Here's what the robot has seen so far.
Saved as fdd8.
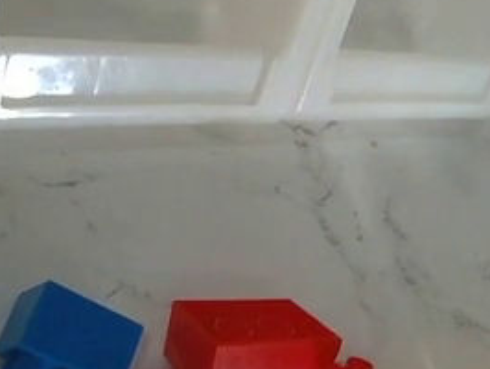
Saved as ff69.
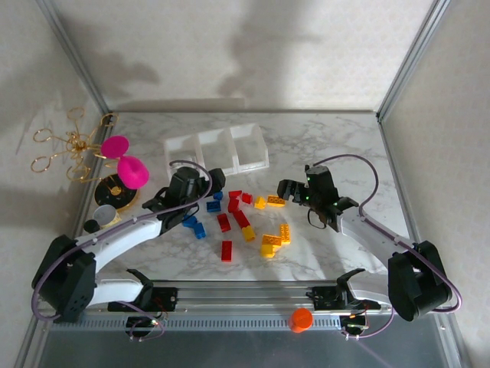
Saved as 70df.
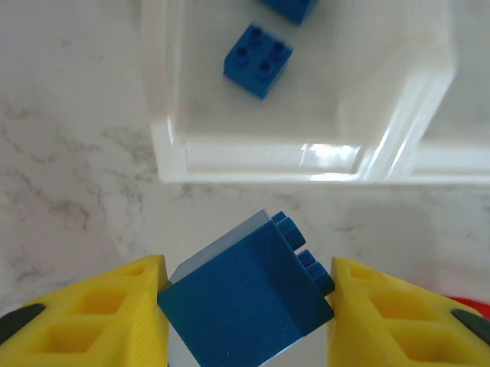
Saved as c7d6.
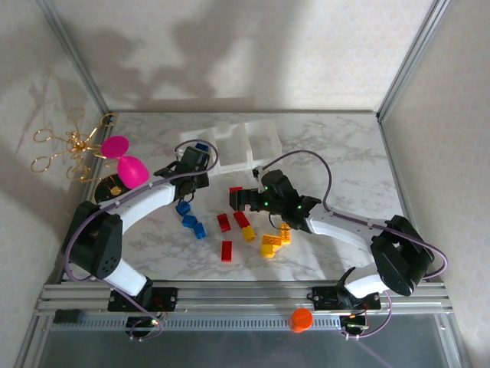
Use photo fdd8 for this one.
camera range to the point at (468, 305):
32.9 cm
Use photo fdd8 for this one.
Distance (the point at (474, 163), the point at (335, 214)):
9.3 cm
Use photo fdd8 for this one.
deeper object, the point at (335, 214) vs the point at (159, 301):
the point at (335, 214)
